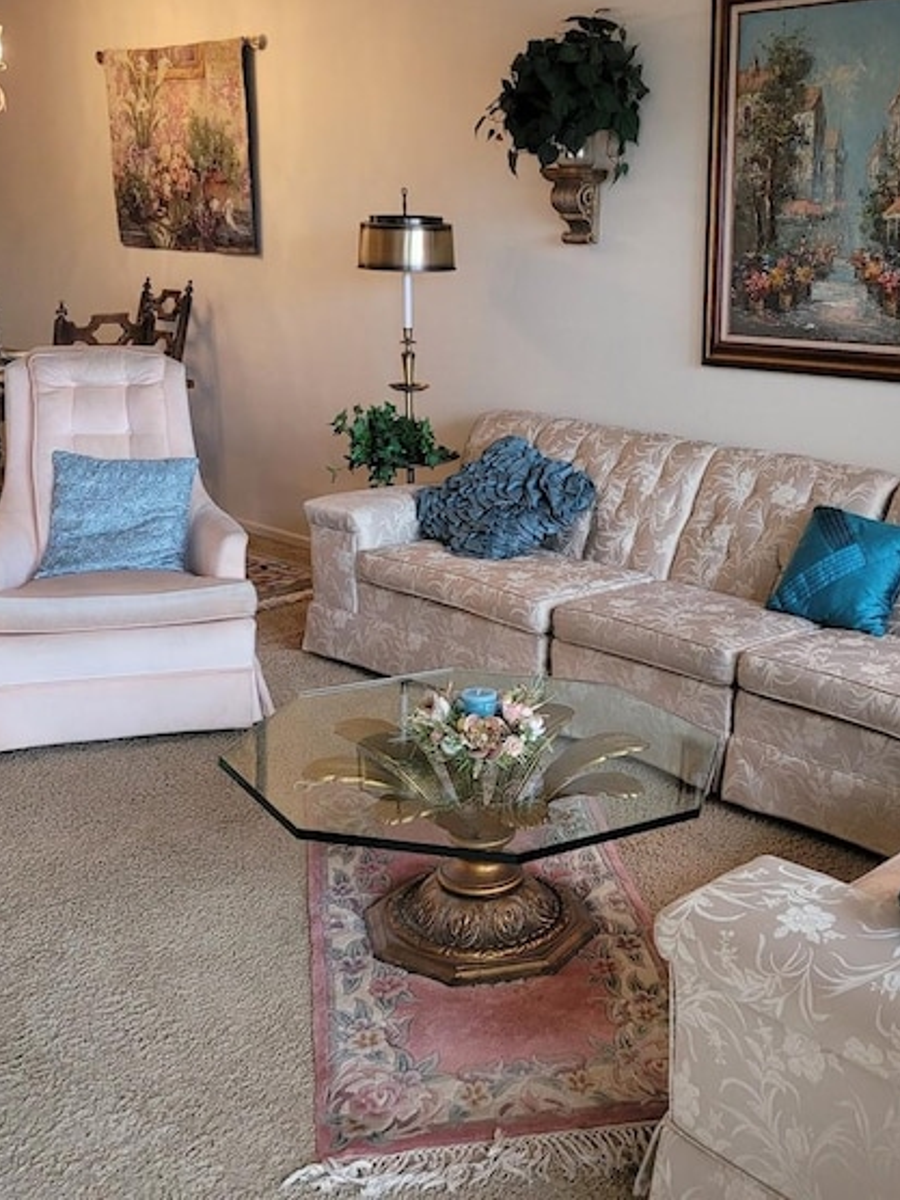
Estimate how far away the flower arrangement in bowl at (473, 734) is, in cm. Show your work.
Edge pixels: (404, 728), (559, 728)
True size ≈ 29.5 cm
Size in pixels = 559 - 404 = 155 px
Focal length ≈ 1260 px
Distance from the camera = focal length × true size / size in pixels = 1260 × 29.5 / 155 = 239.8 cm
